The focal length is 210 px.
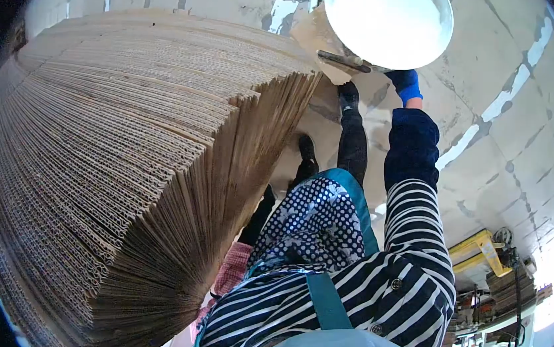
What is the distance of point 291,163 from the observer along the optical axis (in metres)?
1.082

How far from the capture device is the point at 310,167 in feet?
3.578

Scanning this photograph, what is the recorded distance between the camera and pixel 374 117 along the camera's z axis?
2.838ft

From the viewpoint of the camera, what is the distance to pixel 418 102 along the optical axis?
39.0 cm

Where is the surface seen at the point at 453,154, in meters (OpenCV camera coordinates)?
(0.949, -0.111, 0.795)

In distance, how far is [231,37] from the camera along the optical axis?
48.5 centimetres

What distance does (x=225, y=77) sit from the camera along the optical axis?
24.8 cm

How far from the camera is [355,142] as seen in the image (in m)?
0.689

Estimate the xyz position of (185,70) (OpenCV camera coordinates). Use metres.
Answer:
(-0.128, -0.143, 0.237)

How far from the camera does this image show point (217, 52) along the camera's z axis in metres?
0.312

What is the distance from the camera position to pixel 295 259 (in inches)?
17.91

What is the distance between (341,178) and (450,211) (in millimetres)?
1201

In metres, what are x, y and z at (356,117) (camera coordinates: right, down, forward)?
(0.316, -0.227, 0.758)
